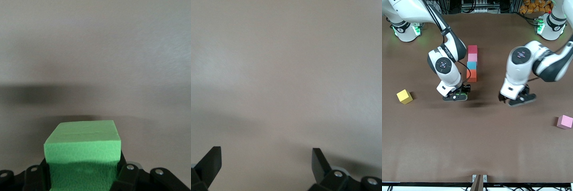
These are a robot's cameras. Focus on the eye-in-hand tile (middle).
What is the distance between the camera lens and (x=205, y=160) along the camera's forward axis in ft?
0.383

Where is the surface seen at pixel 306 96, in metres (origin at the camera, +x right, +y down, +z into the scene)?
(0.043, 0.001, 0.343)

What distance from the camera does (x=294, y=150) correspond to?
1.119ft

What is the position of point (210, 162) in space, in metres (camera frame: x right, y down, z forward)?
(-0.062, 0.056, 0.122)

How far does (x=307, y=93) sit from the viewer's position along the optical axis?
34.3cm

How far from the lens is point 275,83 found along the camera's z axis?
13.48 inches

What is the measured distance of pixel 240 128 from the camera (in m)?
0.340

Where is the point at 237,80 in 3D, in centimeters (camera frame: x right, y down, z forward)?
(-11.0, -3.4, 34.1)

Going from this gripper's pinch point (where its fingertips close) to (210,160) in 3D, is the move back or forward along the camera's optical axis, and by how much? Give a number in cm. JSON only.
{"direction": "back", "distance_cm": 4.2}

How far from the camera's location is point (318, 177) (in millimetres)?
130

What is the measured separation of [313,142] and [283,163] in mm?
83

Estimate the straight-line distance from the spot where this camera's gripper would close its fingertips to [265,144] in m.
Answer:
0.185

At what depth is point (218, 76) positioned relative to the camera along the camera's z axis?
34.1 cm

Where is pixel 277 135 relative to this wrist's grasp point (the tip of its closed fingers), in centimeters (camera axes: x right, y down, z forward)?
(0.2, 2.5, 17.8)

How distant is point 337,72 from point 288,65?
0.108 m

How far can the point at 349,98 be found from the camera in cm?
34.4

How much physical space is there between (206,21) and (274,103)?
244 millimetres

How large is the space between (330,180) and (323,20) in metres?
0.335

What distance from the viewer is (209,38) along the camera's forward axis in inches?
13.43

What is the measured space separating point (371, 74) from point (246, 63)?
27.6 centimetres

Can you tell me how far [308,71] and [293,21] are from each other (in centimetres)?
11.7

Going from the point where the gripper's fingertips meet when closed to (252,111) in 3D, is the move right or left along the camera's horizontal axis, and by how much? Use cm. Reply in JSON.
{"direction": "left", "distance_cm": 5.5}
